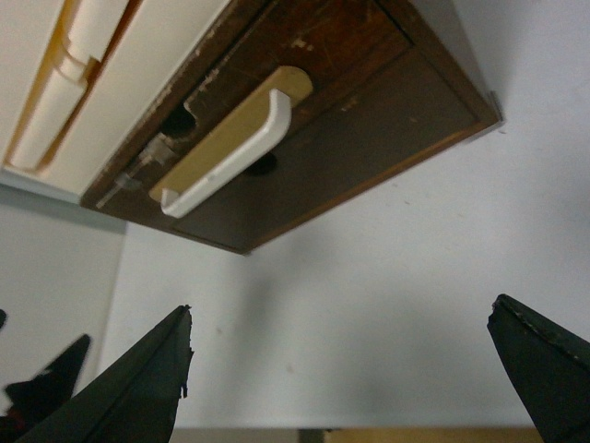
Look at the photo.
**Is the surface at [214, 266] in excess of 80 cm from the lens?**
no

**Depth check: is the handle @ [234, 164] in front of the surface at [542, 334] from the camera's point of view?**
no

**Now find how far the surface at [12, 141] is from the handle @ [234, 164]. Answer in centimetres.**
about 18.0 cm

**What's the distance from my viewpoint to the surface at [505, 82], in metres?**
about 0.305 m

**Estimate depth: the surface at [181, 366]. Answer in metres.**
about 0.093 m

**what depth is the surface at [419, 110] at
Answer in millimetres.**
about 277 mm

